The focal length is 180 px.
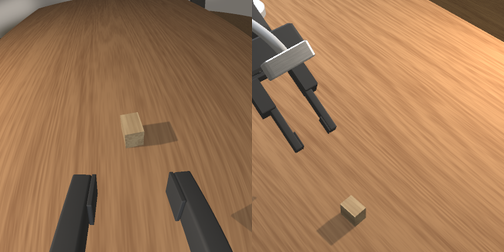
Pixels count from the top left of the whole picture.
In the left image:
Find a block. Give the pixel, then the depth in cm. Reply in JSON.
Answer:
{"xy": [132, 130], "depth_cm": 19.2}

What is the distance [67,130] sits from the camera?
0.751 ft

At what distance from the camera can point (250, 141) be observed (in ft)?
0.655

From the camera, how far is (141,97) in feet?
0.866

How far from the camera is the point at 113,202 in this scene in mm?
166

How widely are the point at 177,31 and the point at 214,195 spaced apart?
0.436m

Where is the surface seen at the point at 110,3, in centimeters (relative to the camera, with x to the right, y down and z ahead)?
(-6.5, -60.6, 74.8)

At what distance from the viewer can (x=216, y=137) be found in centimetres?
20.9

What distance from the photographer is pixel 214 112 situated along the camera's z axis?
0.236 m

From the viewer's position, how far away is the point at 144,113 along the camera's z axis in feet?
0.793

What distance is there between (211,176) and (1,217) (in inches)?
9.32

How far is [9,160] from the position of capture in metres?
0.200

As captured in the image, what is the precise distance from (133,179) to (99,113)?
4.25 inches

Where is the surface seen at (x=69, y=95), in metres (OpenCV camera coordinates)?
(-0.091, -0.049, 0.277)
